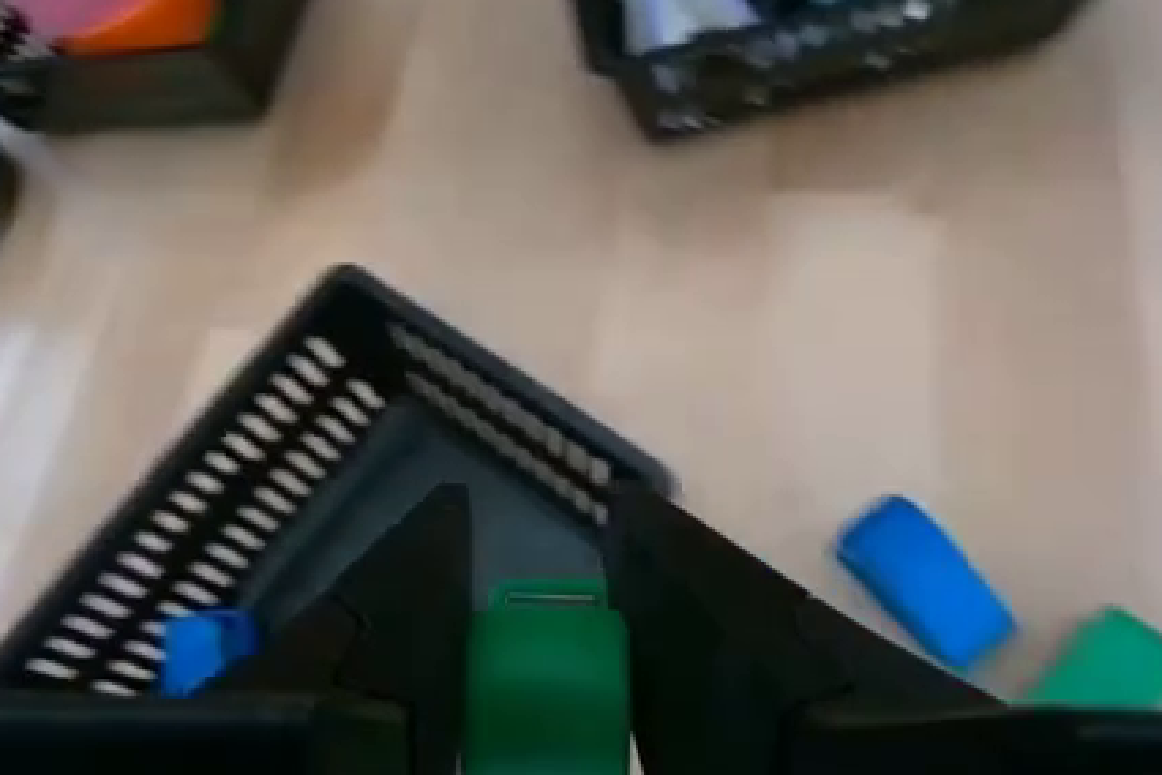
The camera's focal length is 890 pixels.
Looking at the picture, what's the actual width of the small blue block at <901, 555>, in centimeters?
2.0 cm
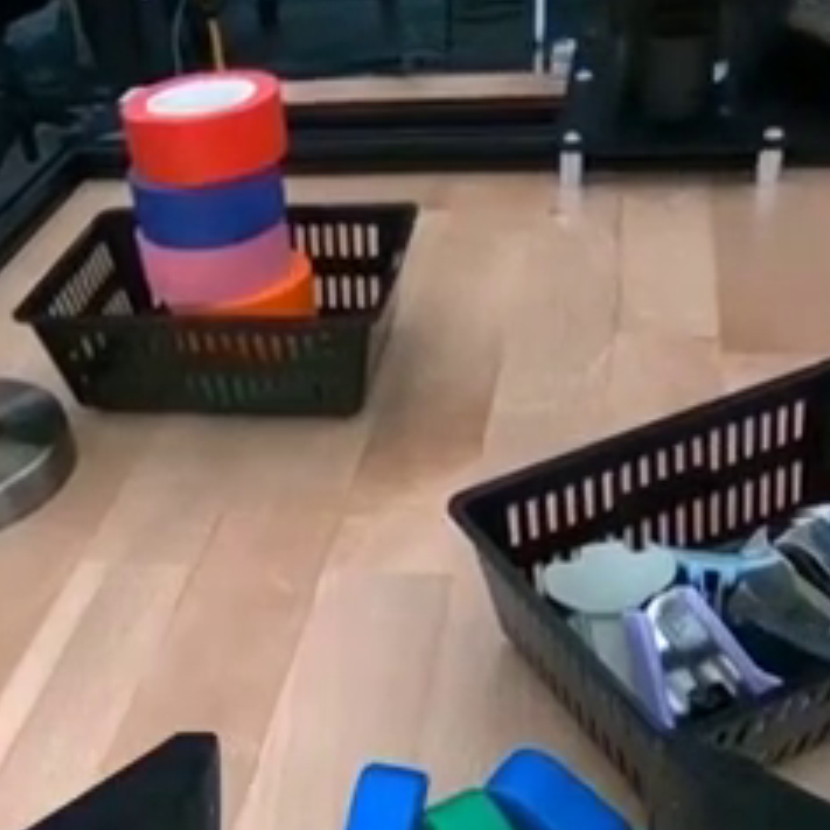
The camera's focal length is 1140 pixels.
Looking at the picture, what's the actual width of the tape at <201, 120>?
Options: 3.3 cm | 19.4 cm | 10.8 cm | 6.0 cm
6.0 cm
